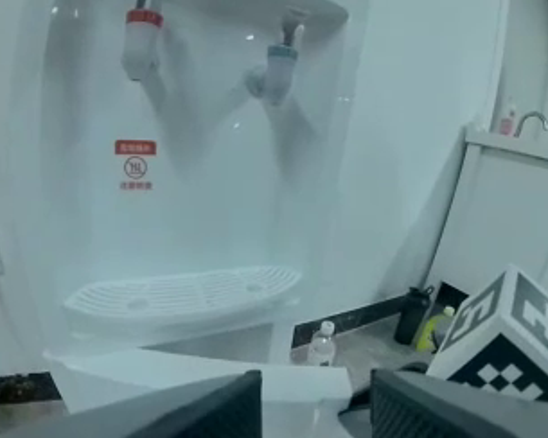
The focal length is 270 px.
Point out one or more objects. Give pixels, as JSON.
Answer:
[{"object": "door", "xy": [191, 370]}]

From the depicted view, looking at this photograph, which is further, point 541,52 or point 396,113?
point 541,52

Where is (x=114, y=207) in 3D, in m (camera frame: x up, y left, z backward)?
(0.012, 0.142, -0.229)

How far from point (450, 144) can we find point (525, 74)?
1.404 meters

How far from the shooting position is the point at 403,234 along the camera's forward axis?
34.06 inches

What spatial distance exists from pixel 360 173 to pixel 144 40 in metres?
0.617

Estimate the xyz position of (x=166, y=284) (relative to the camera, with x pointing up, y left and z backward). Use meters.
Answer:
(-0.062, 0.105, -0.254)

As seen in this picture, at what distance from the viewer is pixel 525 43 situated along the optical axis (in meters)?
1.214

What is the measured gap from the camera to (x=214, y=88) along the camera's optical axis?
238 mm

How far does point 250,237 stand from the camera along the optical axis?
297 mm

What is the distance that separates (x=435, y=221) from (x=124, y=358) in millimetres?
1056

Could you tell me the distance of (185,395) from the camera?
8.6cm

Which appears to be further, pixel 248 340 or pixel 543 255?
pixel 543 255

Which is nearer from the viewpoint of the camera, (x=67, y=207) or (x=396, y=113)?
(x=67, y=207)

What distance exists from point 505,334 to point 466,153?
103.2 centimetres

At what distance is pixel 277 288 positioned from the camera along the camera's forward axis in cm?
27.9

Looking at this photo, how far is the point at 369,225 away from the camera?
30.37 inches

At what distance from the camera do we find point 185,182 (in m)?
0.252
